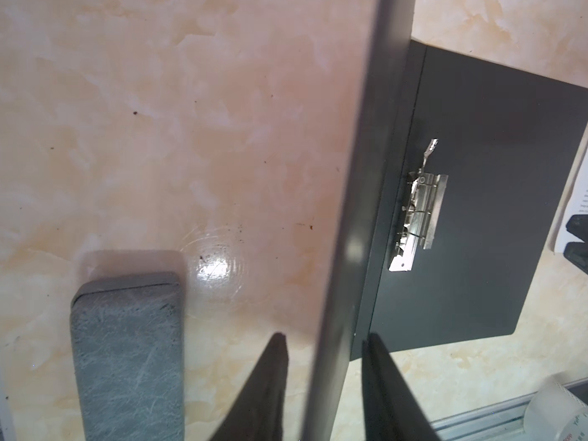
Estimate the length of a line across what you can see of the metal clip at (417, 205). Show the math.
Actual span: about 3.5 cm
Opposite edges: (405, 203), (439, 210)
Span in the image = sqrt((439 - 405)^2 + (210 - 203)^2) = 35 px
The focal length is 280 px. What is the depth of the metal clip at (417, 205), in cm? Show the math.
Depth = focal length * actual span / span in the image = 280 * 3.5 / 35 = 28.0 cm
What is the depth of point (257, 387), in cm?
7.0
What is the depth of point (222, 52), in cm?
19.8
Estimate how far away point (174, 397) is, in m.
0.228
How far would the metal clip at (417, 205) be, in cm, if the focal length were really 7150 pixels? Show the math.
Depth = focal length * actual span / span in the image = 7150 * 3.5 / 35 = 715.0 cm
